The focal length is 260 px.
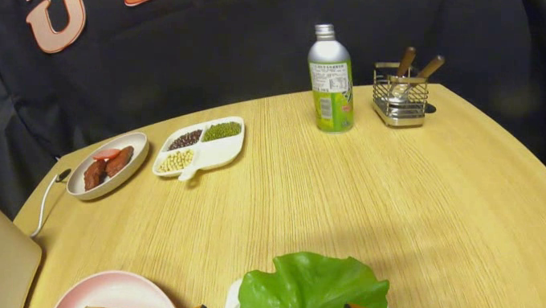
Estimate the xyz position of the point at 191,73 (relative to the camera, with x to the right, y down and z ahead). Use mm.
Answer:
(-217, -260, 669)

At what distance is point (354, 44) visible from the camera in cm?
58.9

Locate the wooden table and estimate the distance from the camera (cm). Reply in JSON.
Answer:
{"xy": [438, 227], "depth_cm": 22.0}

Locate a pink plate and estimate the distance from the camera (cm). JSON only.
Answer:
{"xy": [109, 293], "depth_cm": 20.5}

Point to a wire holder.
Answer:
(401, 95)

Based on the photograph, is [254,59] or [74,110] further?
[74,110]

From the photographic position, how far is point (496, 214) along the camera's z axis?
0.212 m

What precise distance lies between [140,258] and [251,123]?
0.334 m

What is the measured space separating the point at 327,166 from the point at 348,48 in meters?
0.435

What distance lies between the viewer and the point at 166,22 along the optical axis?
567 millimetres

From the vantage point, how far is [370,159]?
332mm

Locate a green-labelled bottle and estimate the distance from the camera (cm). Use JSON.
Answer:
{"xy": [331, 80], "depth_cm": 34.0}

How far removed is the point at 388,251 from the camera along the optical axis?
21.1 centimetres

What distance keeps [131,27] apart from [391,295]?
2.740 ft

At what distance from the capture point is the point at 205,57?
63.6cm

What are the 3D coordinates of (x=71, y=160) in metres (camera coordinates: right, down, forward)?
(-0.591, -0.016, 0.617)

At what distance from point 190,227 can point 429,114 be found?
0.434m

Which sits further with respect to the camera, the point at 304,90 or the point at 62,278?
the point at 304,90

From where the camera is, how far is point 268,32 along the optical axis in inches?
23.07

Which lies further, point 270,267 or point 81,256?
point 81,256

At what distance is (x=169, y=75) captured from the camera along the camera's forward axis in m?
0.675
